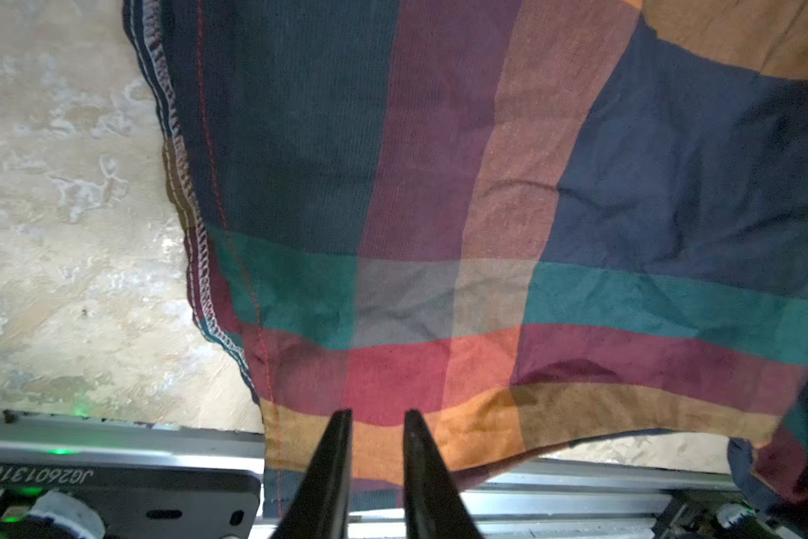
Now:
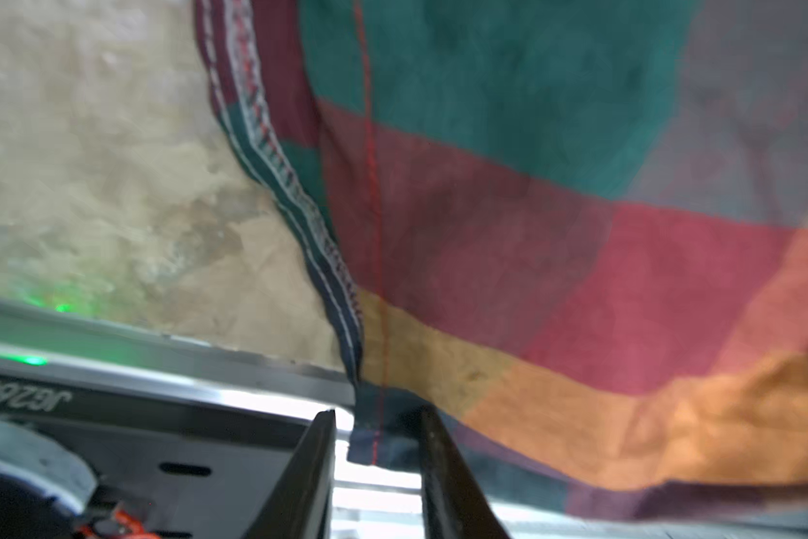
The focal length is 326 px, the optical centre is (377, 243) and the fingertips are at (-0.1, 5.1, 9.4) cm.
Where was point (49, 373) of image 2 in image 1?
[79, 459]
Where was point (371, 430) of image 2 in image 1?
[274, 474]
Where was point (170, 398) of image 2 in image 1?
[152, 466]
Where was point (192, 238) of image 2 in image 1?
[178, 369]
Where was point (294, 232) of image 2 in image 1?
[233, 358]
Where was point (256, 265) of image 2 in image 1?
[211, 378]
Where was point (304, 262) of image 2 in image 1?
[239, 372]
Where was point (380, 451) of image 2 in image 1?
[281, 487]
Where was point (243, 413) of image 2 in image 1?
[200, 471]
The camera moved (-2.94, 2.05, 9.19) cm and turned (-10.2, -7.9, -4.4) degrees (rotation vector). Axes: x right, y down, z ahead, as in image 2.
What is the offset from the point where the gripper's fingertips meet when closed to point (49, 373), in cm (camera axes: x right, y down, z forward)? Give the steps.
Same point in image 1: (79, 459)
Lens distortion: small
Corrected for the turn = (79, 459) rotated by (10.2, 7.9, 4.4) degrees = (162, 350)
Disparity in x = 162 - 49 = 113 px
Pixels from centre = 162 - 377 = -215 px
Depth = (focal length × move right - pixels from centre × move ahead) / disparity = (326 × (-2.94) - (-215) × 9.19) / 113 = (-958.44 - (-1975.85)) / 113 = 1017.41 / 113 = 9.0 cm
Right of the camera ≈ -9.1 cm
Down from the camera ≈ 3.4 cm
Offset = (right, down, depth) - fingertips = (-9.1, 3.4, 9.0) - (-0.1, 5.1, 9.4) = (-9.0, -1.7, -0.4) cm
Between the fingers? no
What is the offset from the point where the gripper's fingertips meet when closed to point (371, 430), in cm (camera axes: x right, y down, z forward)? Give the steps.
Same point in image 1: (274, 474)
Lens distortion: small, but non-square pixels can throw off triangulation
Depth by eye ≈ 10.3 cm
Right of the camera ≈ -0.2 cm
Down from the camera ≈ 5.5 cm
Offset = (right, down, depth) - fingertips = (-0.2, 5.5, 10.3) - (-0.1, 5.1, 9.4) = (-0.1, 0.4, 0.9) cm
Between the fingers? maybe
